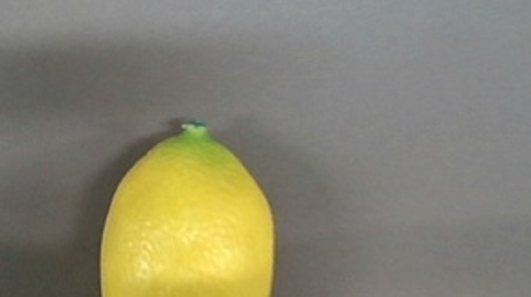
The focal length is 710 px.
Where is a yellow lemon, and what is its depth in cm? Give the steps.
Location: (188, 253)
Edge pixels: (100, 248), (274, 248)
Apparent size = 274 - 100 = 174 px
True size ≈ 5.8 cm
Distance from the camera = focal length · true size / apparent size = 710 · 5.8 / 174 = 23.7 cm
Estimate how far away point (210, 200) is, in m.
0.23
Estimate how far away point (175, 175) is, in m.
0.23
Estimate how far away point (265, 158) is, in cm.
28.2
